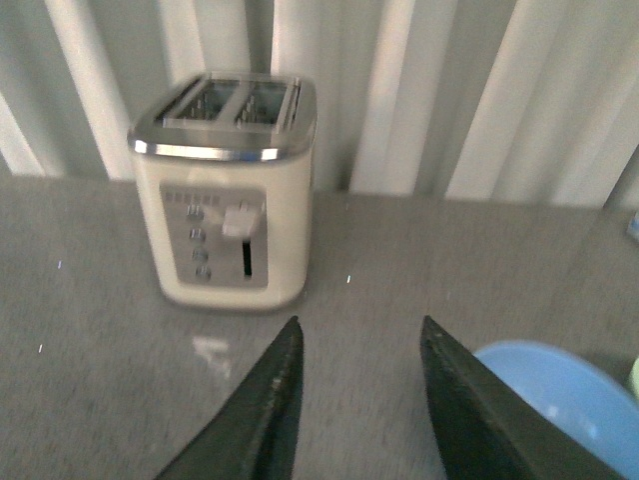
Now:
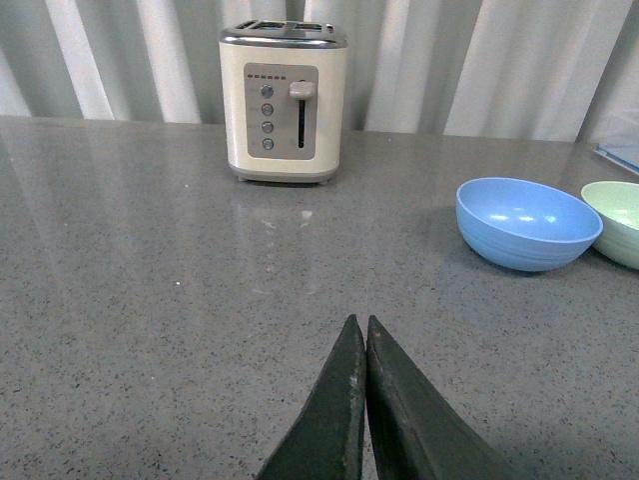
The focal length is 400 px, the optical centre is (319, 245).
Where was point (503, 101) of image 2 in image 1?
[520, 160]
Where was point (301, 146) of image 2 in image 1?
[248, 278]
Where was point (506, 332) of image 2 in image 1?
out of view
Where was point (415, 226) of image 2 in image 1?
[401, 401]
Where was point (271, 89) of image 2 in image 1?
[200, 213]
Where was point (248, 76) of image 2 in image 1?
[167, 196]
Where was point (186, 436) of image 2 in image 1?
out of view
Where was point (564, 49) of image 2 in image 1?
[599, 103]
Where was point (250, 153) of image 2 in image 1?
[180, 282]
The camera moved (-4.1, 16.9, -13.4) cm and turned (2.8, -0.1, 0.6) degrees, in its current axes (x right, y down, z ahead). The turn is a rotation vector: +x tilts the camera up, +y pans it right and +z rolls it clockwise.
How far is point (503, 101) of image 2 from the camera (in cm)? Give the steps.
Same point in image 1: (520, 160)
Lens distortion: small
Without the rotation = (520, 160) rotated by (-2.8, 0.1, -0.6) degrees = (518, 178)
Shift in y = 178 − 101 = 77 px
Pixels from centre = 178 − 245 = -67 px
Depth = (focal length × move down − pixels from centre × move ahead) / shift = (400 × 16.9 − (-67) × (-13.4)) / 77 = (6760 − 897.8) / 77 = 5862.2 / 77 = 76.1 cm
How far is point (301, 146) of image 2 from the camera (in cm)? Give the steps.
Same point in image 1: (248, 278)
Lens distortion: small
Without the rotation = (248, 278) rotated by (-2.8, 0.1, -0.6) degrees = (249, 299)
Shift in y = 299 − 146 = 153 px
Pixels from centre = 299 − 245 = 54 px
Depth = (focal length × move down − pixels from centre × move ahead) / shift = (400 × 16.9 − 54 × (-13.4)) / 153 = (6760 − (-723.6)) / 153 = 7483.6 / 153 = 48.9 cm
